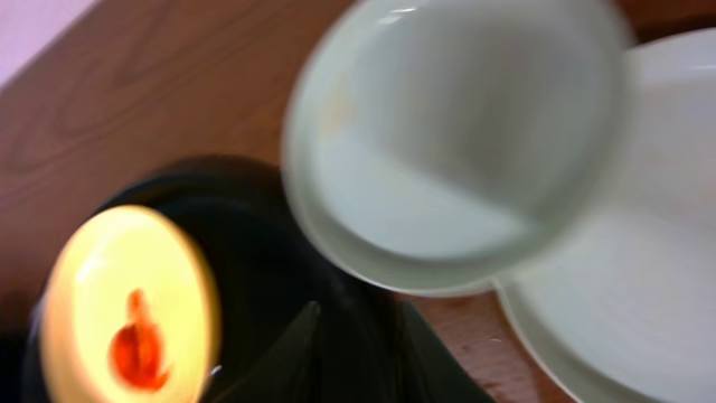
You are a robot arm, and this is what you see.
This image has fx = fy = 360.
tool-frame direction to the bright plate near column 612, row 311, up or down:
Down
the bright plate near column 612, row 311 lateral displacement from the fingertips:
Right 13 centimeters
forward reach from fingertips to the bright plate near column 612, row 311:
7 centimeters
